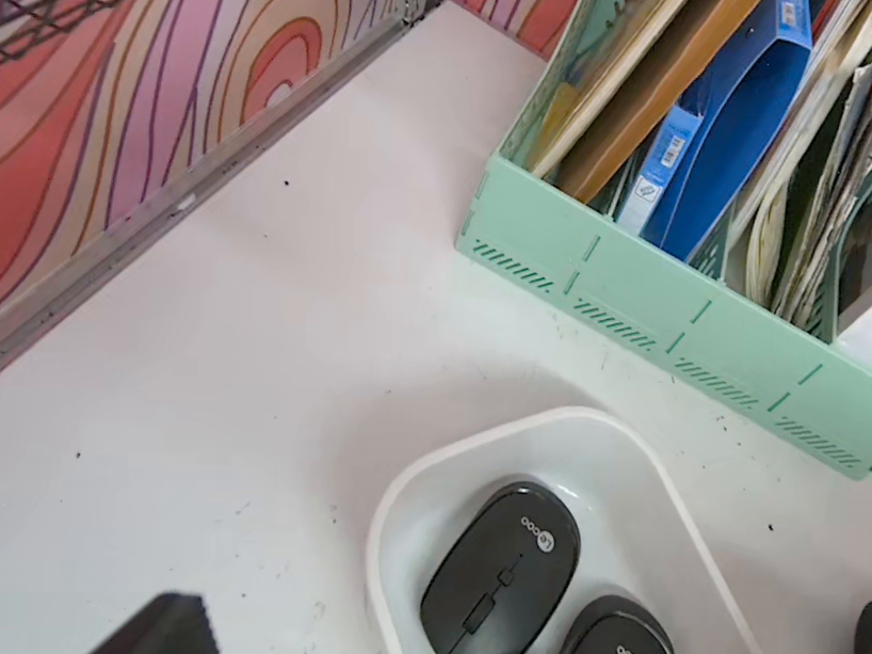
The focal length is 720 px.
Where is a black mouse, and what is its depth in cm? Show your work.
Pixel: (499, 581)
Edge pixels: (452, 546), (551, 615)
Apparent span = √((551 − 452)² + (615 − 546)²) = 121 px
True span ≈ 5.7 cm
Distance = focal length × true span / apparent span = 720 × 5.7 / 121 = 33.9 cm
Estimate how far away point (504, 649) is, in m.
0.337
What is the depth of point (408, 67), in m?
0.603
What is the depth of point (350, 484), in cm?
38.2
